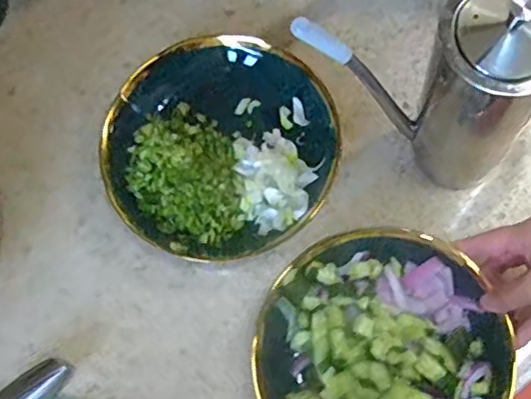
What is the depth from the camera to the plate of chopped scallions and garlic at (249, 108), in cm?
49.6
